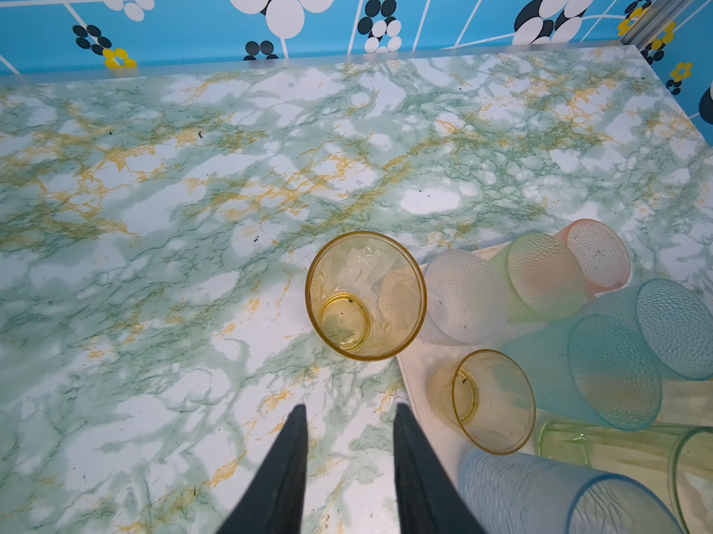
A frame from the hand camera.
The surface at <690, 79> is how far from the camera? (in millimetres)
568 millimetres, roughly.
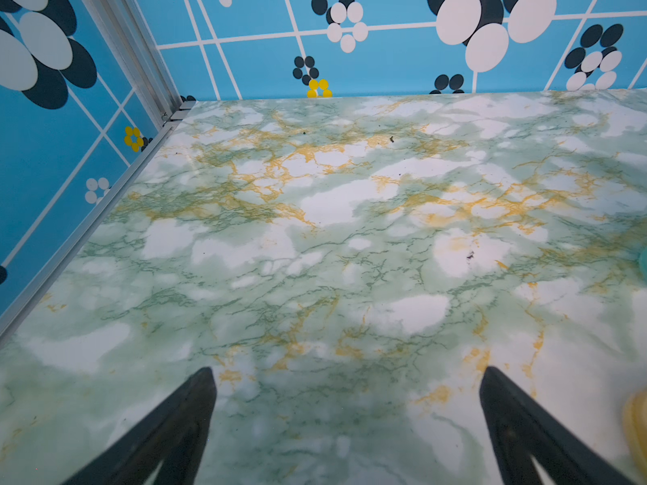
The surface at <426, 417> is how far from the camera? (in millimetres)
146 millimetres, roughly.
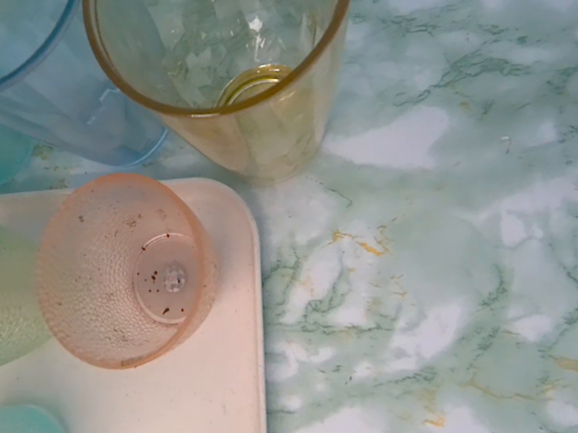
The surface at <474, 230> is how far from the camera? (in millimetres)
277 millimetres, roughly.
